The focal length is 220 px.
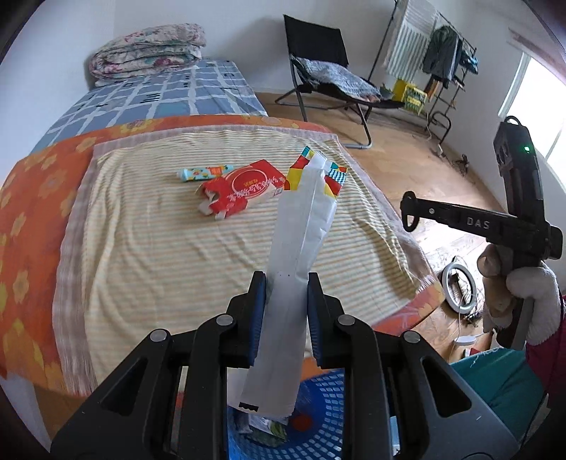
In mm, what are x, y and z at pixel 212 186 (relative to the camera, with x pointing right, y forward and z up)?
(-110, 317, 56)

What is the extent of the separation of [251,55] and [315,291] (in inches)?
73.96

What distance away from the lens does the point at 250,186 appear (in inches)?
13.20

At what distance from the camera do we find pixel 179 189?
32.8cm

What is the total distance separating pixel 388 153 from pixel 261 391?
5.323 ft

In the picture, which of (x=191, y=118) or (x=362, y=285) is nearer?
(x=362, y=285)

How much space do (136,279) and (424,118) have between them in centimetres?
265.3

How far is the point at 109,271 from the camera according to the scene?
0.213 meters

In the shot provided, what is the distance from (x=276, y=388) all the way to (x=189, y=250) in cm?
22.7

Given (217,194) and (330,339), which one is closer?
(330,339)

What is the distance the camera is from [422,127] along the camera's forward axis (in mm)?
2242

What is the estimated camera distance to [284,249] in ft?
0.385

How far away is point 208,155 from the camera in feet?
1.309

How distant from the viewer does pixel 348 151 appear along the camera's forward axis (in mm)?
1232

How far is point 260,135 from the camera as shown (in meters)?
0.489

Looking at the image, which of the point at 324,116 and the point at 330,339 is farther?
the point at 324,116

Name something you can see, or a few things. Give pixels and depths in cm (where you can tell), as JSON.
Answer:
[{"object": "blue perforated basket", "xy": [318, 400], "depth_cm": 37.1}, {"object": "orange flowered blanket", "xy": [32, 198]}, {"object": "black folding chair", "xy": [317, 42], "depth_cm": 119.3}, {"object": "torn red carton", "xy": [241, 191], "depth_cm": 32.2}, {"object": "striped yellow towel", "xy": [198, 226], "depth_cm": 29.5}, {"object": "long white wrapper", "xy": [301, 248], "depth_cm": 11.7}]

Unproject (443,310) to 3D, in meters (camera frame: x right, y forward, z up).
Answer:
(0.637, 0.647, -0.351)
